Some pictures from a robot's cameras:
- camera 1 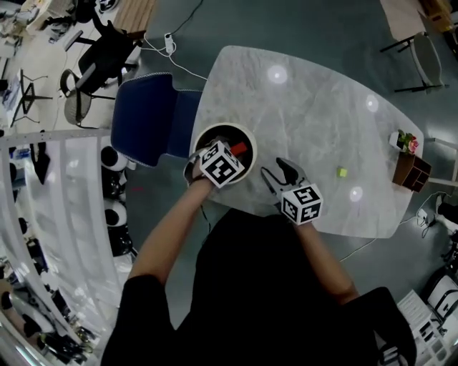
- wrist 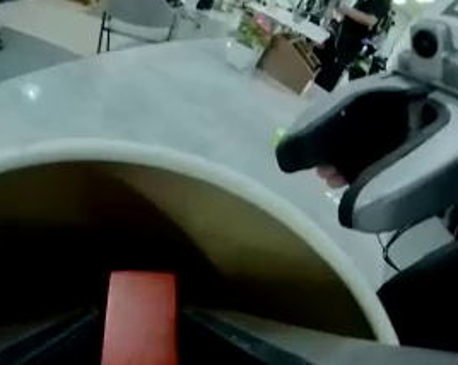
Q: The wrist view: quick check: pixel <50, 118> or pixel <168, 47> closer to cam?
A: pixel <50, 118>
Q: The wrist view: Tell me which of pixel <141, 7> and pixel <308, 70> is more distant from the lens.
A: pixel <141, 7>
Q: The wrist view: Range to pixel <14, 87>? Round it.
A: roughly 0.31 m
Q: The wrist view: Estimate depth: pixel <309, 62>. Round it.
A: roughly 0.80 m
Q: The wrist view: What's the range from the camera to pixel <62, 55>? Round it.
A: roughly 1.71 m
